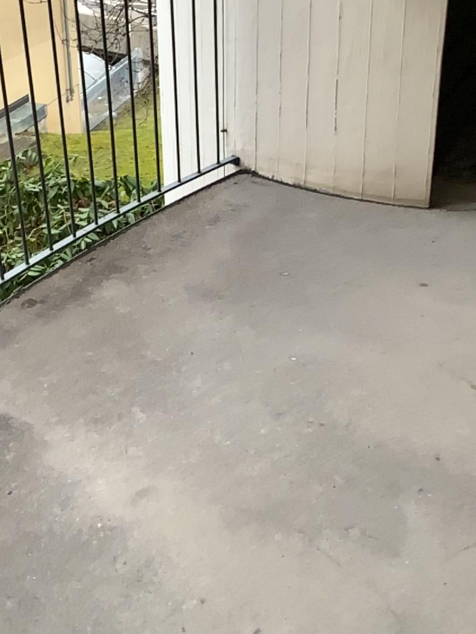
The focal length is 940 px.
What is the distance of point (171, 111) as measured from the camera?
13.6ft

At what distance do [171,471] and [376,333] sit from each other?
862 mm

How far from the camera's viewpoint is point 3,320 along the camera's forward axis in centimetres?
282

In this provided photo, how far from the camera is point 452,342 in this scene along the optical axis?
2759mm

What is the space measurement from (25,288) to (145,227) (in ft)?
2.15

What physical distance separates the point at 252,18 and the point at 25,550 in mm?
2433

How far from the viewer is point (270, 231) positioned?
3446 mm

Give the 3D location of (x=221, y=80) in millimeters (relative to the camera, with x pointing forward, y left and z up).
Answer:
(4034, 71, 1027)

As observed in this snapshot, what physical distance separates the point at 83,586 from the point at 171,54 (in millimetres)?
2771

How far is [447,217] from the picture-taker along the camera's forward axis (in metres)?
3.57

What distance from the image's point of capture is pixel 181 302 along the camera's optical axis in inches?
116

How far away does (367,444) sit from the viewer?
233 centimetres

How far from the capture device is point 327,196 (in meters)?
3.77

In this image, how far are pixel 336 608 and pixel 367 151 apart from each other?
7.08ft

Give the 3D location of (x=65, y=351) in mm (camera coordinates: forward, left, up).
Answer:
(2680, 491, -98)

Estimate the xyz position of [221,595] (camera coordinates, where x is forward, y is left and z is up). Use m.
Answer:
(1.88, 0.03, -0.53)

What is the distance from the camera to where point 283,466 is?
7.36 ft
